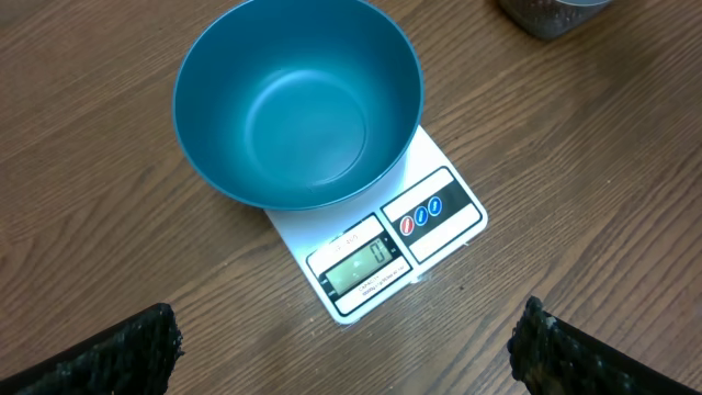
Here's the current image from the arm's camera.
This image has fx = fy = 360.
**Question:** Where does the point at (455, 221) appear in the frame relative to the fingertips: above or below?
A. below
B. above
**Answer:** B

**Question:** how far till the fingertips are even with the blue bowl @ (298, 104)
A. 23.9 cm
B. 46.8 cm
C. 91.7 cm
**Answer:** A

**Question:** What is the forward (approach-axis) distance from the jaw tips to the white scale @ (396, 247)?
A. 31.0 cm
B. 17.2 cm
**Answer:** B

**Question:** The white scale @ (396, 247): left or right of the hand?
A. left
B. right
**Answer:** B

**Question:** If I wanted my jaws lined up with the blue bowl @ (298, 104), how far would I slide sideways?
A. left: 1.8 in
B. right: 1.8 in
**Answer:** A

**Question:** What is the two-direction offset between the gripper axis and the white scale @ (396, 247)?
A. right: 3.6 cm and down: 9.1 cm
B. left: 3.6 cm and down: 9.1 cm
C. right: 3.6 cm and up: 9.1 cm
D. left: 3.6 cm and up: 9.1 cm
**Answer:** A

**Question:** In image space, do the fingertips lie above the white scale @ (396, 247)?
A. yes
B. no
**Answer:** B

